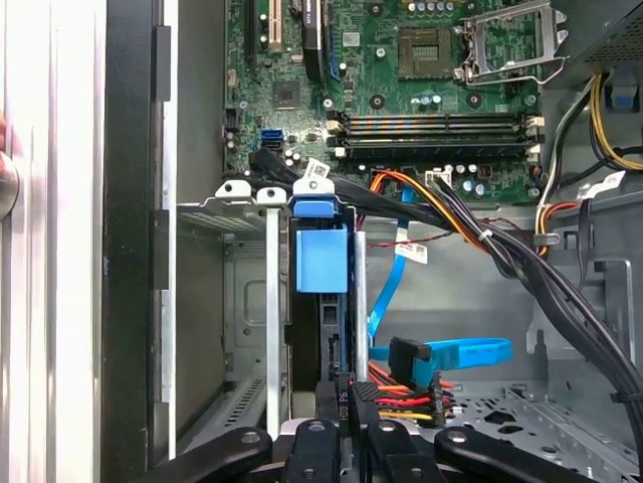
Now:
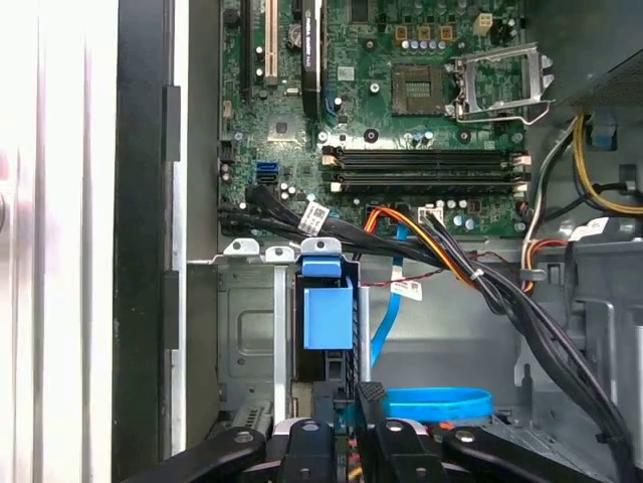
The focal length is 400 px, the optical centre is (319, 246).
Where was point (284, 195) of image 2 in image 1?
[289, 162]
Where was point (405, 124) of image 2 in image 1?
[412, 89]
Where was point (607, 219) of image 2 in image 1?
[624, 173]
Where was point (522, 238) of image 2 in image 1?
[536, 205]
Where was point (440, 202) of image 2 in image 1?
[449, 167]
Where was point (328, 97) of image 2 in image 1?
[332, 62]
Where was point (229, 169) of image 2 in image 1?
[234, 137]
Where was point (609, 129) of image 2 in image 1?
[630, 89]
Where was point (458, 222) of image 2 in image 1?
[468, 188]
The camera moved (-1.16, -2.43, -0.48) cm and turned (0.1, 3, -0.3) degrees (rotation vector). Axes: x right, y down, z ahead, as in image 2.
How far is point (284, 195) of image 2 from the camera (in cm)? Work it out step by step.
Match in image 1: (289, 162)
Lens distortion: small
With the camera's turn undone = (289, 162) rotated by (-0.1, -3, 0.3) degrees = (268, 162)
Shift in y = 162 − 195 = -33 px
Pixels from centre = 162 − 246 = -84 px
Depth = (focal length × move down − pixels from centre × move ahead) / shift = (400 × (-2.43) − (-84) × (-0.48)) / (-33) = (-972 − 40.32) / (-33) = -1012.32 / (-33) = 30.7 cm
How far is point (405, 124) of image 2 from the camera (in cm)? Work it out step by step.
Match in image 1: (412, 89)
Lens distortion: small
With the camera's turn undone = (412, 89) rotated by (-0.1, -3, 0.3) degrees = (391, 92)
Shift in y = 92 − 124 = -32 px
Pixels from centre = 92 − 246 = -154 px
Depth = (focal length × move down − pixels from centre × move ahead) / shift = (400 × (-2.43) − (-154) × (-0.48)) / (-32) = (-972 − 73.92) / (-32) = -1045.92 / (-32) = 32.7 cm
